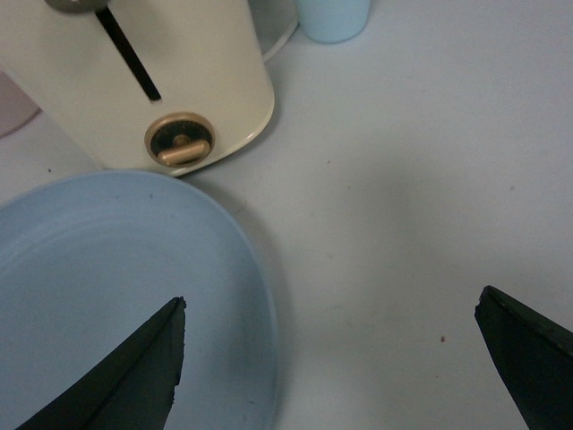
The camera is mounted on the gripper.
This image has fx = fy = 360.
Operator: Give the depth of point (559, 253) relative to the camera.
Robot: Roughly 18.9 centimetres
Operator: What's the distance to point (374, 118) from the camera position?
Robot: Roughly 25.0 centimetres
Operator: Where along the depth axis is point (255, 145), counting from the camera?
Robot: Roughly 25.3 centimetres
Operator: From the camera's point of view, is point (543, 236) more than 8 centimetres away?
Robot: Yes
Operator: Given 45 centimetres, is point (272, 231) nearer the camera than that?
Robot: Yes
